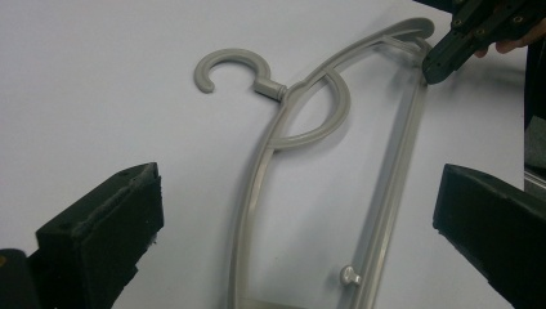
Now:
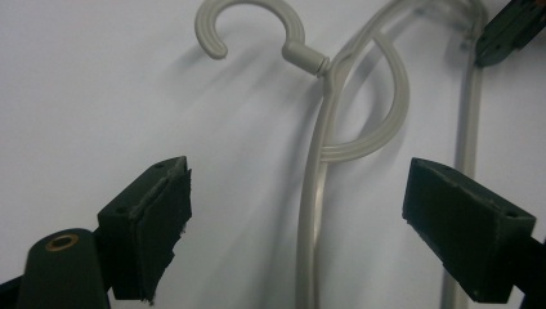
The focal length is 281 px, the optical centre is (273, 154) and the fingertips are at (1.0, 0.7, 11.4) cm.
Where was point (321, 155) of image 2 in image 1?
[267, 143]
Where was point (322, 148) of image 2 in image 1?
[268, 140]
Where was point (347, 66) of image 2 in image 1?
[300, 91]
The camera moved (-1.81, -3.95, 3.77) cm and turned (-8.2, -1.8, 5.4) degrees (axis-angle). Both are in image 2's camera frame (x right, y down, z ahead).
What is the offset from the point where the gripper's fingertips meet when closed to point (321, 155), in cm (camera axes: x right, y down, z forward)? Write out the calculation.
Match in image 1: (267, 143)
Lens distortion: small
Corrected for the turn = (267, 143) rotated by (8.2, 1.8, -5.4) degrees = (273, 102)
Parallax in y = 102 - 155 = -53 px
Pixels from centre = 102 - 154 = -52 px
Depth = (focal length * move down - pixels from centre * move ahead) / parallax = (281 * (-3.95) - (-52) * 3.77) / (-53) = (-1109.95 - (-196.04)) / (-53) = -913.91 / (-53) = 17.2 cm
Right of the camera = (x - centre x) * depth / focal length = (321 - 273) * 17.2 / 281 = 2.9 cm
Down from the camera = (y - centre y) * depth / focal length = (155 - 154) * 17.2 / 281 = 0.1 cm
Offset = (right, down, depth) - fingertips = (2.9, 0.1, 17.2) - (1.0, 0.7, 11.4) = (1.9, -0.6, 5.8) cm
If I closed now, would that point be between the fingertips? no
